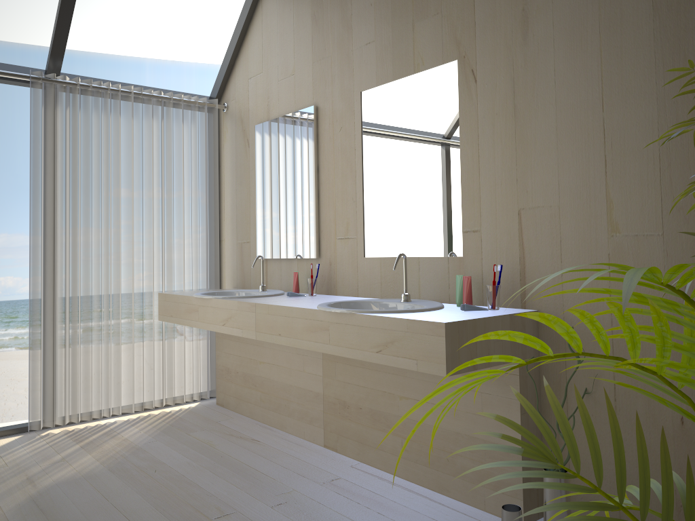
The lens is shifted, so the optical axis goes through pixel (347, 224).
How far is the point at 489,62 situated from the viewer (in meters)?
2.50

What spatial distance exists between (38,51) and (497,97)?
512 inches

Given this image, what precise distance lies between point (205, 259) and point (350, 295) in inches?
54.1

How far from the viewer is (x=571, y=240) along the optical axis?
2.20 meters

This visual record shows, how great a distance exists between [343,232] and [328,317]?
0.85 metres

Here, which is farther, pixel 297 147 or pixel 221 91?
pixel 221 91

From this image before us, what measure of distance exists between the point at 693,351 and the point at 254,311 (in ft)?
7.88

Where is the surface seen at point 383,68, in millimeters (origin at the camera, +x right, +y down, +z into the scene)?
(181, -777, 3000)

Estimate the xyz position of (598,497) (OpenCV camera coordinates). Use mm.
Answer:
(879, 958, 2106)

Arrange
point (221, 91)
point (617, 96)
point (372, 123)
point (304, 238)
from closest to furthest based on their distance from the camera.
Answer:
point (617, 96) → point (372, 123) → point (304, 238) → point (221, 91)

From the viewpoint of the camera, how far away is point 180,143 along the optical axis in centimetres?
404

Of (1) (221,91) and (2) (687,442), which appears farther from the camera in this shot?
(1) (221,91)

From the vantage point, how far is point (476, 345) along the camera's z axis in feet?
6.76

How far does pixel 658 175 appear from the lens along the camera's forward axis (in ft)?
6.44

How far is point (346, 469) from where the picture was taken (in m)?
2.80

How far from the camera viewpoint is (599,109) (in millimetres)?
2123

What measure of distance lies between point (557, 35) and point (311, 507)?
2061 millimetres

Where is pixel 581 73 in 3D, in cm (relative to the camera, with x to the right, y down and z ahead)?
(85, -55, 218)

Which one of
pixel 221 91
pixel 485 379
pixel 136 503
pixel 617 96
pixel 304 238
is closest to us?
pixel 485 379

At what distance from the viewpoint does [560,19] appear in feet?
7.36

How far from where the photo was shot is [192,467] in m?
2.86

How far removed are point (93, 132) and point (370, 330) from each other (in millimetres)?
2431

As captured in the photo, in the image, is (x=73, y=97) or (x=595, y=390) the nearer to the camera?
(x=595, y=390)
